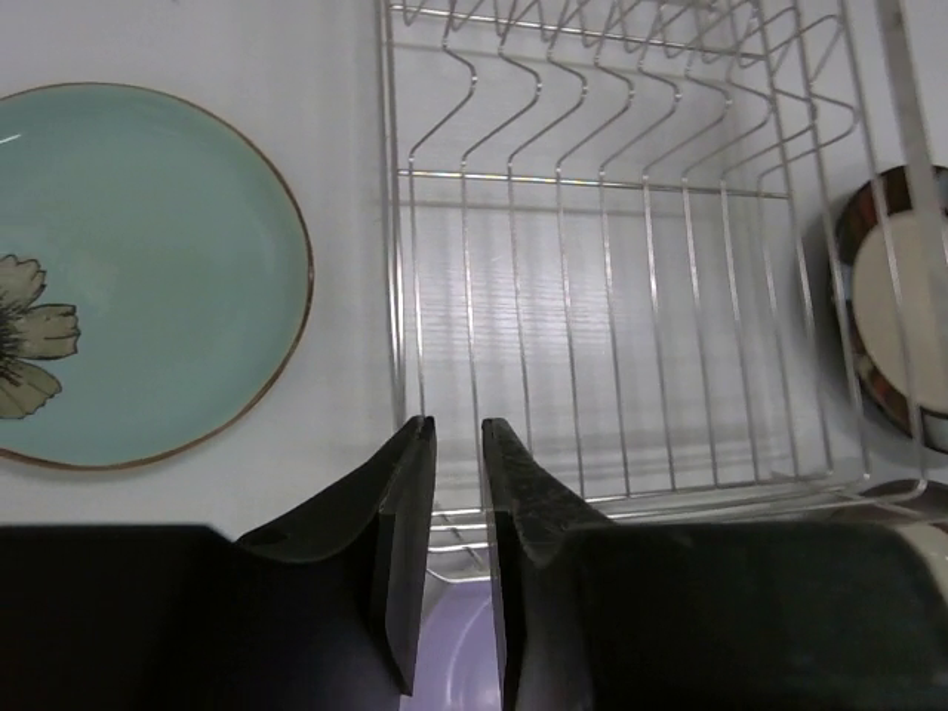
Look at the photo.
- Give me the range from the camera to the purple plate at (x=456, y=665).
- Around 31.1 cm
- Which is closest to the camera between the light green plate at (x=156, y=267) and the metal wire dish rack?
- The light green plate
